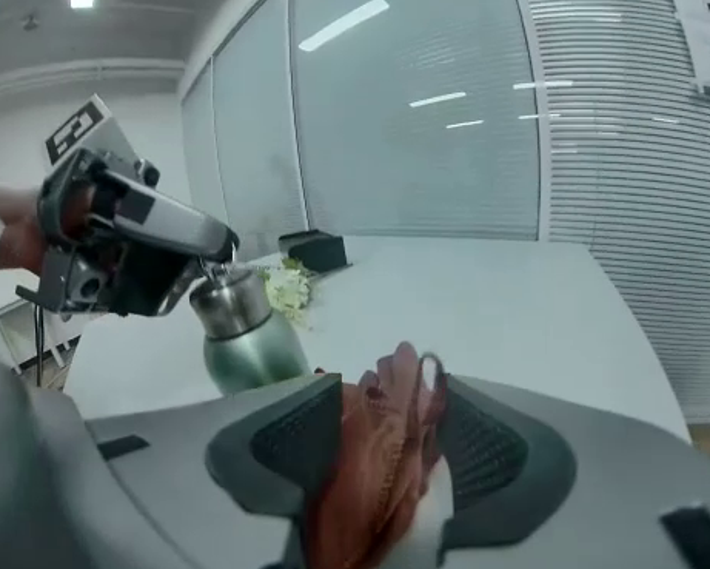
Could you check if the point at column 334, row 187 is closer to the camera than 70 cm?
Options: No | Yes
No
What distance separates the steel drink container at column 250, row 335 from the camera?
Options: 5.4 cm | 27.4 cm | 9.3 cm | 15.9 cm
15.9 cm
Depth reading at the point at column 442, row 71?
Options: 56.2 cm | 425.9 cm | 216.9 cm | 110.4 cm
56.2 cm
